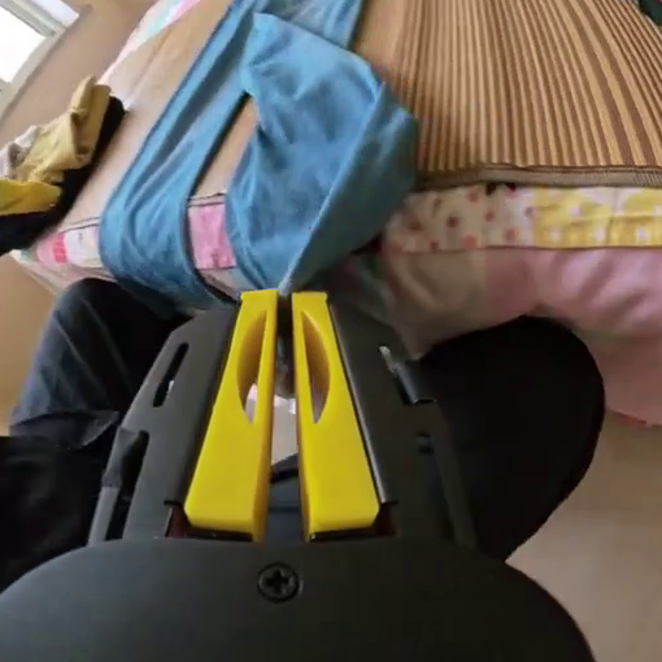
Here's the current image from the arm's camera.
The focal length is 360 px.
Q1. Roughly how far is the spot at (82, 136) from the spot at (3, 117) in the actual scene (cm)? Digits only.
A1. 126.8

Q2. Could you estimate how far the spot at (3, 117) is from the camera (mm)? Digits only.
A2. 1052

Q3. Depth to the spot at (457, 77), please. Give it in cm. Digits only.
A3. 26.3

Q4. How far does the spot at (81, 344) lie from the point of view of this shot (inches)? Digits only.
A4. 18.0

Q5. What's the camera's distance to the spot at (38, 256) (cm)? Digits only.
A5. 70.2

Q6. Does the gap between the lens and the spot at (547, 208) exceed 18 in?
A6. no

